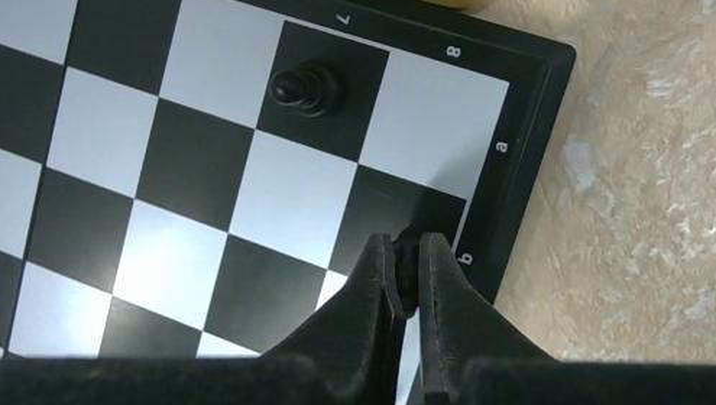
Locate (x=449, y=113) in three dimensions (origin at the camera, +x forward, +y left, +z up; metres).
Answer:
(0.164, -0.024, 0.024)

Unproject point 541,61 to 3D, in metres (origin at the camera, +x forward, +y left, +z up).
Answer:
(0.156, -0.047, 0.036)

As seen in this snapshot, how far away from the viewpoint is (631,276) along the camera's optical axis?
0.172m

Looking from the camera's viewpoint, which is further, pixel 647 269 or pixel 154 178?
pixel 154 178

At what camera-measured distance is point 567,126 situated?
172 mm

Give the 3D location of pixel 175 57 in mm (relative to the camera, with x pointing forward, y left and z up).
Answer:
(184, 52, 42)

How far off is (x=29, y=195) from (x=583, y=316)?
17.2cm

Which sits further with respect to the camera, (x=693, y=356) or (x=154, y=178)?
(x=154, y=178)

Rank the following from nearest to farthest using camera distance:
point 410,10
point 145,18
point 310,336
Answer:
point 310,336
point 410,10
point 145,18

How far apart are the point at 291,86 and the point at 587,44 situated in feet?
0.269

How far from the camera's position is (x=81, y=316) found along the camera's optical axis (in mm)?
204

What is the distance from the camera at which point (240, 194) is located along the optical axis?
184mm

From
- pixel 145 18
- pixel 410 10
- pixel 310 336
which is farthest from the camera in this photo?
pixel 145 18

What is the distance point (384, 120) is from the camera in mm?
170

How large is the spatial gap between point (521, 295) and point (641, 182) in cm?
4.7

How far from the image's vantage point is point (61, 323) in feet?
0.679

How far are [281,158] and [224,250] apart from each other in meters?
0.033

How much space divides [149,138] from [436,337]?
0.132 meters

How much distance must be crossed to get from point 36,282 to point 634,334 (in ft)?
0.601

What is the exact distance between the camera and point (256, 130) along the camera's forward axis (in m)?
0.180

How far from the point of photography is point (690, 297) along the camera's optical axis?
0.552ft

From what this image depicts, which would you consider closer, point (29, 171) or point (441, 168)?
point (441, 168)

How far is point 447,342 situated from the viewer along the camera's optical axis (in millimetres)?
84
